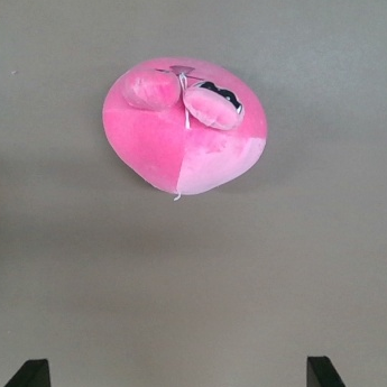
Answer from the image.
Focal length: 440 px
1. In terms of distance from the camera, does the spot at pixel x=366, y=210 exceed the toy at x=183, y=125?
yes
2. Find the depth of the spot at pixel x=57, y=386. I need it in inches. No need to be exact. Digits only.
26
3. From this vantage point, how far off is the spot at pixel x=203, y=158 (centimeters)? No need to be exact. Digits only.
44
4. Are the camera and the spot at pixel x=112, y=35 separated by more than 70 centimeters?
no
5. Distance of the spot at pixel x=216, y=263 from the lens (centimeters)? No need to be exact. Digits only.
61
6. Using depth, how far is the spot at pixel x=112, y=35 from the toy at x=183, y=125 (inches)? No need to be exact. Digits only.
8
